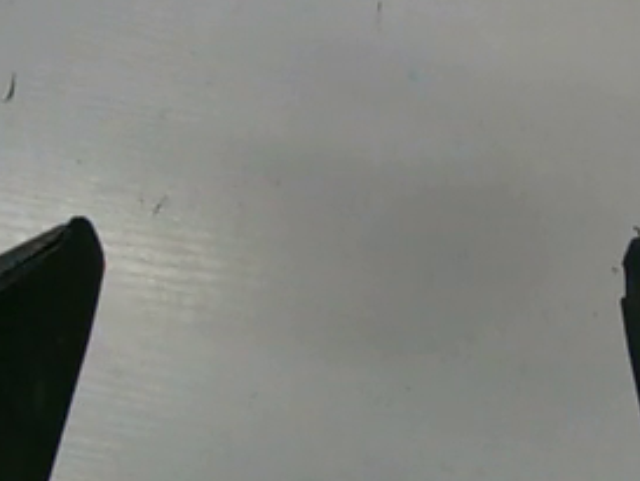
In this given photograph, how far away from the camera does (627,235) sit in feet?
1.384

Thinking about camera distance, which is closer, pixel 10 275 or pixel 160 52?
pixel 10 275

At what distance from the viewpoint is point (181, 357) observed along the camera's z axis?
0.387 m

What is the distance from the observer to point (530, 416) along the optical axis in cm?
40.2

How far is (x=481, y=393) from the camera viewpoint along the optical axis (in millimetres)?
401

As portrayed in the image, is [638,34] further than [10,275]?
Yes

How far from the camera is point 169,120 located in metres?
0.401

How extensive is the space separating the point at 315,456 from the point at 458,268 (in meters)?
0.100

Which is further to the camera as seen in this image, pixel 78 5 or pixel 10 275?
pixel 78 5

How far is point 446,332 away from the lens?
1.322 ft

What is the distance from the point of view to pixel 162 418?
382 millimetres

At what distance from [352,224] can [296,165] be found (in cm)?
3.6

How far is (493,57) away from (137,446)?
233 mm

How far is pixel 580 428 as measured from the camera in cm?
40.4

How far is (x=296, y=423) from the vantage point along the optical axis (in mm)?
389

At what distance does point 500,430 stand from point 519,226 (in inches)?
3.54

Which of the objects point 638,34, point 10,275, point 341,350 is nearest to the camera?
point 10,275

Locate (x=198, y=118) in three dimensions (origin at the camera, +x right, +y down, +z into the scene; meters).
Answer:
(-0.053, -0.054, 0.403)

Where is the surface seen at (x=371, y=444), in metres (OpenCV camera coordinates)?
(0.022, 0.084, 0.391)

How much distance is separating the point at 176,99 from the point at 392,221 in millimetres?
109

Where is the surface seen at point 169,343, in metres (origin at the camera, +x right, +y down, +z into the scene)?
(-0.060, 0.041, 0.387)

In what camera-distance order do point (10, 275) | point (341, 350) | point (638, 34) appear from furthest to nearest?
point (638, 34) → point (341, 350) → point (10, 275)

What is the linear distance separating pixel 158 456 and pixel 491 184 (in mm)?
184
